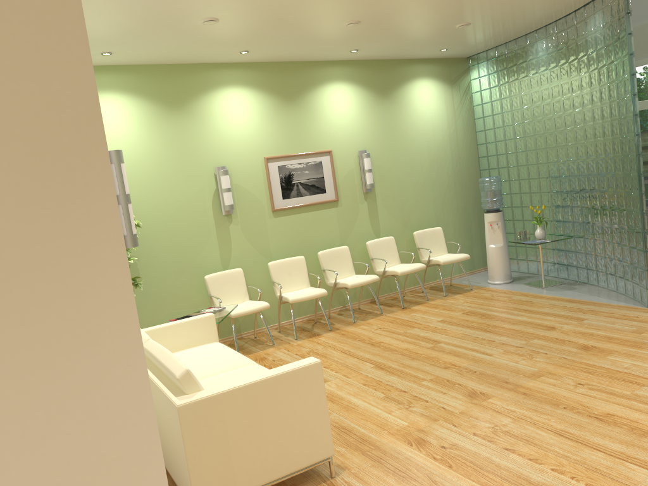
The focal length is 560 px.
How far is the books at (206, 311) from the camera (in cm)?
577.7
